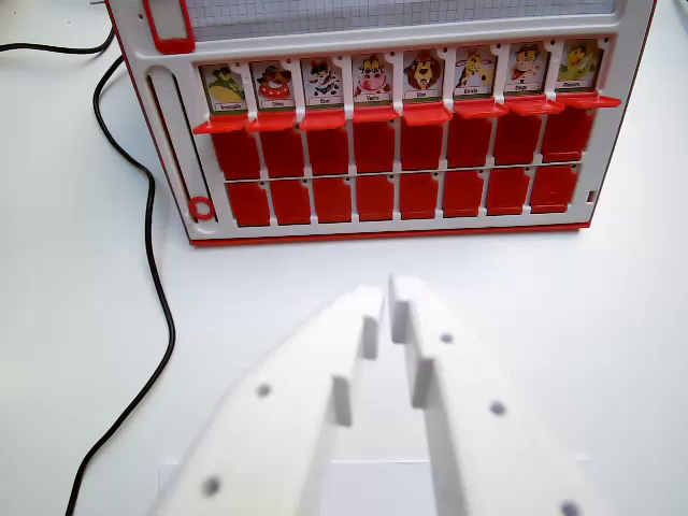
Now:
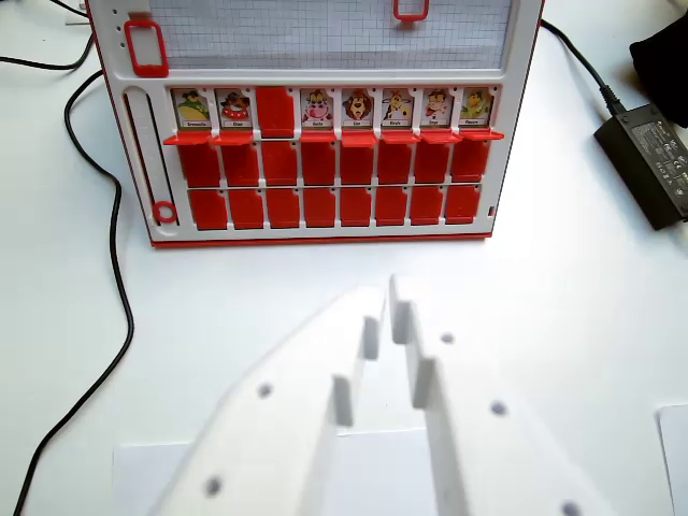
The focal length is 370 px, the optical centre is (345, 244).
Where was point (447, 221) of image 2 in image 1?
[534, 210]
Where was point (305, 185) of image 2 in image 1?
[358, 173]
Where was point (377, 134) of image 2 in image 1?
[448, 107]
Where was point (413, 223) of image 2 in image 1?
[489, 213]
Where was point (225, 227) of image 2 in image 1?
[267, 223]
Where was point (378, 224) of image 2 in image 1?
[446, 215]
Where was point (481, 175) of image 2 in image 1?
[581, 152]
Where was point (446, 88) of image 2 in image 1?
[540, 42]
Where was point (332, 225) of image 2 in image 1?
[390, 217]
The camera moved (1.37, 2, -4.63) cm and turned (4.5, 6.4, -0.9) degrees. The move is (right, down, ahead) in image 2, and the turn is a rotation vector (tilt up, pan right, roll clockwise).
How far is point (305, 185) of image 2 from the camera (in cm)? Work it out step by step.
Match in image 1: (358, 173)
Lens distortion: small
With the camera's turn undone = (358, 173) rotated by (-4.5, -6.4, 0.9) degrees = (318, 203)
Shift in y = 203 - 185 = 18 px
Pixels from centre = 203 - 244 = -41 px
Depth = (focal length * move down - pixels from centre * move ahead) / shift = (370 * 2 - (-41) * (-4.63)) / 18 = (740 - 189.83) / 18 = 550.17 / 18 = 30.6 cm
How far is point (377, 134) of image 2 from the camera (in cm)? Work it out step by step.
Match in image 1: (448, 107)
Lens distortion: small
With the camera's turn undone = (448, 107) rotated by (-4.5, -6.4, 0.9) degrees = (404, 143)
Shift in x = 404 - 377 = 27 px
Pixels from centre = 404 - 345 = 59 px
Depth = (focal length * move right - pixels from centre * move ahead) / shift = (370 * 1.37 - 59 * (-4.63)) / 27 = (506.9 - (-273.17)) / 27 = 780.07 / 27 = 28.9 cm
